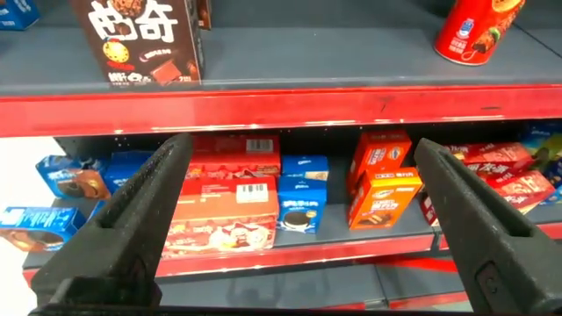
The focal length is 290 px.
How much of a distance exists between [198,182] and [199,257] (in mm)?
158

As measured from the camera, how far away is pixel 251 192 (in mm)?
521

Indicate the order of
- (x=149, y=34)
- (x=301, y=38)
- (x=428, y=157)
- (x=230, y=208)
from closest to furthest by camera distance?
(x=428, y=157)
(x=149, y=34)
(x=301, y=38)
(x=230, y=208)

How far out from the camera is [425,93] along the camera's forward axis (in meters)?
0.300

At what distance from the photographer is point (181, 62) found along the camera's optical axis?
0.268 metres

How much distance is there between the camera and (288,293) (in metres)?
0.967

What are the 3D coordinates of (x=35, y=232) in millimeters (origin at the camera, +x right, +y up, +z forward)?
(-448, -128, 522)

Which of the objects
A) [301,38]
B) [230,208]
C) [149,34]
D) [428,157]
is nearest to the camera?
[428,157]

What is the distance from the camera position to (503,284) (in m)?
0.076

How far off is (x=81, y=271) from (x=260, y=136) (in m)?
0.547

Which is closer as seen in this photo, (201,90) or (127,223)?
(127,223)

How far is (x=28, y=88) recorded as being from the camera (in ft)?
0.886

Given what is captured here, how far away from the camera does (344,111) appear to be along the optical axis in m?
0.301

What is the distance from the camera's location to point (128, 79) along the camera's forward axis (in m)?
0.277

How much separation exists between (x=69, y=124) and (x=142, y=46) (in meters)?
0.112

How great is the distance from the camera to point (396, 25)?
16.00 inches

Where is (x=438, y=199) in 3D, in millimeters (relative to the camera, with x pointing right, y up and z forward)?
(60, -14, 110)

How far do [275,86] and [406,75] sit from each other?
0.490 ft

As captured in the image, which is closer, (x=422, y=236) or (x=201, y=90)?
(x=201, y=90)

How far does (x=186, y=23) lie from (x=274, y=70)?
0.102m

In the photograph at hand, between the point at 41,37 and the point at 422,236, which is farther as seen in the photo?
the point at 422,236

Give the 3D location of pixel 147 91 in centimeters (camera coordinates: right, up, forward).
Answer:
(-12.8, 6.7, 27.6)

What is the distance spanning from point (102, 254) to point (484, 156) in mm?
757
